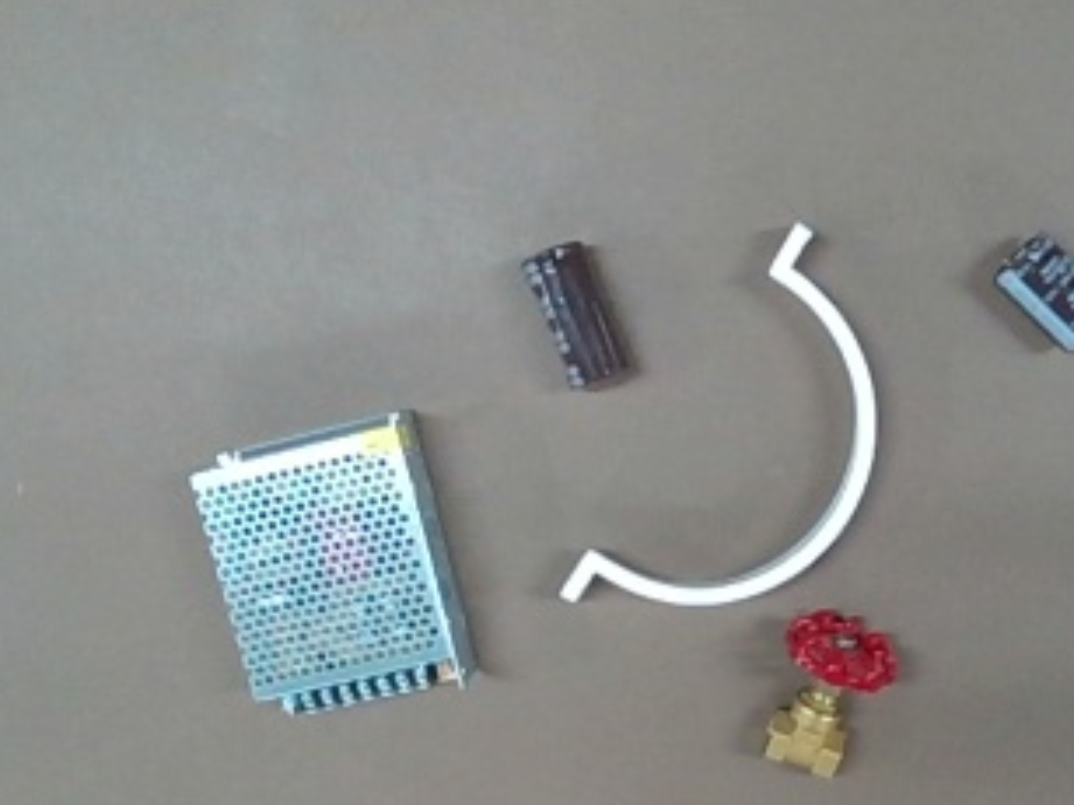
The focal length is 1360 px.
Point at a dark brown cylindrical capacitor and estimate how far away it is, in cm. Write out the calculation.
Location: (561, 274)
Endpoints: (552, 251), (606, 384)
Size in pixels = sqrt((606 - 552)^2 + (384 - 251)^2) = 144 px
True size ≈ 6.3 cm
Distance = focal length * true size / size in pixels = 1360 * 6.3 / 144 = 59.5 cm
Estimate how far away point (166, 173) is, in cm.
62.7
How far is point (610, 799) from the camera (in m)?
0.662
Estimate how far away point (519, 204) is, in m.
0.619
